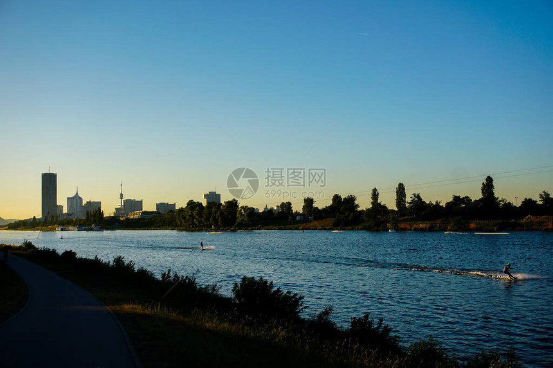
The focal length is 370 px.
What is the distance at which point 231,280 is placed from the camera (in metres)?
36.7

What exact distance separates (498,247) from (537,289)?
150 feet

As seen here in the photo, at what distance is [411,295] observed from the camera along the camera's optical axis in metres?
29.8

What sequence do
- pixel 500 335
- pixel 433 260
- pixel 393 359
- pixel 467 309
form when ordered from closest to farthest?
pixel 393 359
pixel 500 335
pixel 467 309
pixel 433 260

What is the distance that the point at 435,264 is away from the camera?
4881cm

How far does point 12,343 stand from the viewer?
36.6 feet

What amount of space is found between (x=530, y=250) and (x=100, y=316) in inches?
2881

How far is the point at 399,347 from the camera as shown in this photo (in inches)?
619

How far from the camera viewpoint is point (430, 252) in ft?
215

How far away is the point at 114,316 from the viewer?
1475 cm

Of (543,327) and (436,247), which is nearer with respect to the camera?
(543,327)

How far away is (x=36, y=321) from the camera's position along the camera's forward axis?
14.0 meters

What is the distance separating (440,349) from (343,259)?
42218 millimetres

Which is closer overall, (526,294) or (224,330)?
(224,330)

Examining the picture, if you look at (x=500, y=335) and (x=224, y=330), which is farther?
(x=500, y=335)

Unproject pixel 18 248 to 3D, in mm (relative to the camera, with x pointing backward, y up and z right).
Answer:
(-62781, -11142, -44182)

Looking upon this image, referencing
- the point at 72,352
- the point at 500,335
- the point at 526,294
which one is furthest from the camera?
the point at 526,294

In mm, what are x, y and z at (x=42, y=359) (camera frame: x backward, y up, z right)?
(-9875, -4737, -6307)

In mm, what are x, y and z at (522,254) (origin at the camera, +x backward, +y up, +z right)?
(-58969, -11398, 39634)

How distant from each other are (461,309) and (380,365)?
16.4m

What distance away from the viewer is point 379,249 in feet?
239

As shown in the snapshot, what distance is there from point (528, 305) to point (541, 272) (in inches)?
714

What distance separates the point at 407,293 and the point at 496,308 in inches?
262
